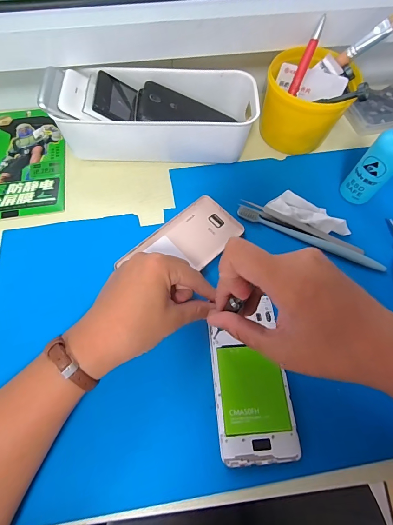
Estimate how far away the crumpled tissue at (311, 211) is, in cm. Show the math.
Opposite edges: (270, 200), (350, 233)
Real span parallel to the image plane ~ 10.8 cm
Span in the image = sqrt((350 - 270)**2 + (233 - 200)**2) = 87 px
Focal length ~ 300 px
Depth = focal length * real span / span in the image = 300 * 10.8 / 87 = 37.2 cm
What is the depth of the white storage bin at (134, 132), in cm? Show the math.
Opposite edges: (39, 107), (260, 111)
Real span parallel to the image plane ~ 29.6 cm
Span in the image = sqrt((260 - 39)**2 + (111 - 107)**2) = 221 px
Depth = focal length * real span / span in the image = 300 * 29.6 / 221 = 40.2 cm
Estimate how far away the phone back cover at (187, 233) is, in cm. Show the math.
Opposite edges: (114, 268), (209, 196)
Real span parallel to the image plane ~ 14.0 cm
Span in the image = sqrt((209 - 114)**2 + (268 - 196)**2) = 119 px
Depth = focal length * real span / span in the image = 300 * 14.0 / 119 = 35.3 cm
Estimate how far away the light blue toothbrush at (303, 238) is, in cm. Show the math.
Opposite edges: (237, 210), (385, 267)
Real span parallel to the image plane ~ 18.9 cm
Span in the image = sqrt((385 - 237)**2 + (267 - 210)**2) = 159 px
Depth = focal length * real span / span in the image = 300 * 18.9 / 159 = 35.7 cm
